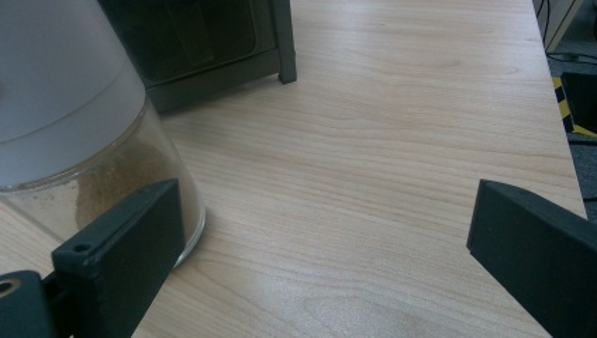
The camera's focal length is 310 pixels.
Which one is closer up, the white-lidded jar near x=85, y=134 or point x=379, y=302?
The white-lidded jar near x=85, y=134
